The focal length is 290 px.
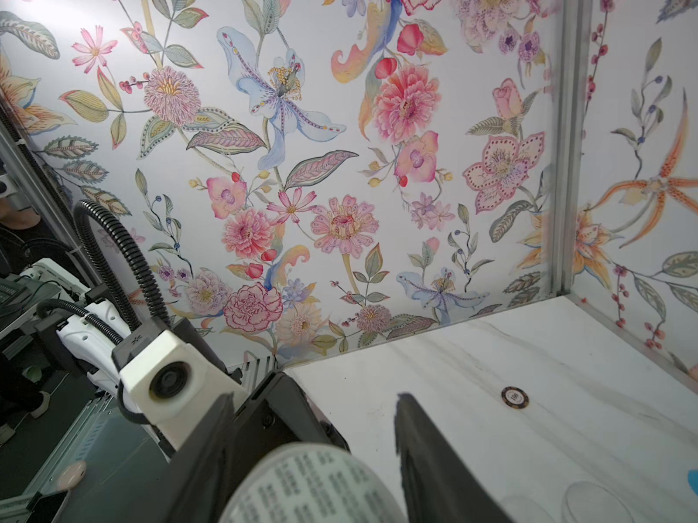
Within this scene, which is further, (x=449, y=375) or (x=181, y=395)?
(x=449, y=375)

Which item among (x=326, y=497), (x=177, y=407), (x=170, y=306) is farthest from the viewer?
(x=170, y=306)

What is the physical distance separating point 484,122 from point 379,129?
0.212m

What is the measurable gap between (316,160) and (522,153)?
1.423ft

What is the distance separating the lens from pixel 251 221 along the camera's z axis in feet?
2.081

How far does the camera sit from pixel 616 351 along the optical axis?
0.605 m

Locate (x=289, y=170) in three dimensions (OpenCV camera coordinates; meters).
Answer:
(-0.130, -0.180, 0.600)

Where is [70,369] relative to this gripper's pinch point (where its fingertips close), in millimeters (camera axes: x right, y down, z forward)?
(-340, 81, 235)

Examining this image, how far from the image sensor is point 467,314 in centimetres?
82.6

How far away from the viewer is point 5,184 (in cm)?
47.7

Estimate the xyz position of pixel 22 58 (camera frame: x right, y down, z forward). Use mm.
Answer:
(-579, -336, 437)

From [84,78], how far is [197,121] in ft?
0.668

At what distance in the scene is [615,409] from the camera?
0.525 metres

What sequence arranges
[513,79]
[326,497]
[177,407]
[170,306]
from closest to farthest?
[326,497] < [177,407] < [513,79] < [170,306]

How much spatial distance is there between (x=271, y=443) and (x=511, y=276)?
757 mm

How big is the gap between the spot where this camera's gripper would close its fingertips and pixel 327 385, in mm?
619

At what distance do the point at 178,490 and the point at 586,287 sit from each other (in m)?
0.868

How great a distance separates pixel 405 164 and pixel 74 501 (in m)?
0.955

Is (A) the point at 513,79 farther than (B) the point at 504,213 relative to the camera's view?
No

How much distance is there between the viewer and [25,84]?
45.3cm

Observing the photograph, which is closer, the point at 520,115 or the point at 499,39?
the point at 499,39

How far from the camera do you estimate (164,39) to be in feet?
1.536

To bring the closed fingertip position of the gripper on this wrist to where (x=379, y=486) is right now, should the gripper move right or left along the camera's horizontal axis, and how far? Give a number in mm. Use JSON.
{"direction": "right", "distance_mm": 19}

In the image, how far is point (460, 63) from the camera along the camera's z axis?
1.859ft

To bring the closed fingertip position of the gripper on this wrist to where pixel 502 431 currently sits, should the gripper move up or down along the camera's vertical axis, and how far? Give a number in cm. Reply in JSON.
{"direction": "down", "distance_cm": 21.4}

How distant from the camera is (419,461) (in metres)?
0.079

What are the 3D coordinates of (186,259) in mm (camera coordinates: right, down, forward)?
(-385, -4, 647)
